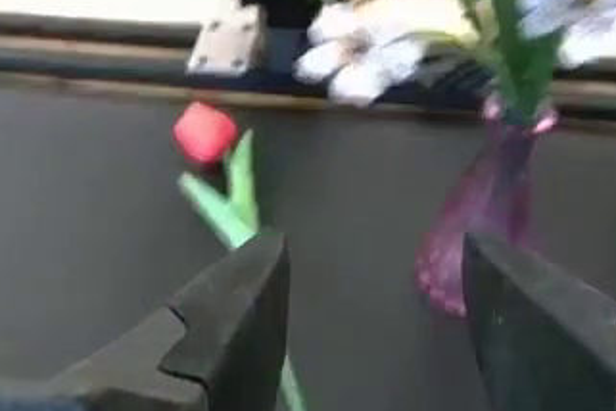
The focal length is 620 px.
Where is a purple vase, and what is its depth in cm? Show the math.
Location: (486, 206)
Endpoints: (452, 191), (529, 225)
Apparent size = √((529 − 452)² + (225 − 191)²) = 84 px
True size ≈ 4.8 cm
Distance from the camera = focal length × true size / apparent size = 620 × 4.8 / 84 = 35.4 cm
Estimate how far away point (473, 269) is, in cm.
9.8
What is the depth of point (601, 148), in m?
0.499
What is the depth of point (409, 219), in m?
0.445
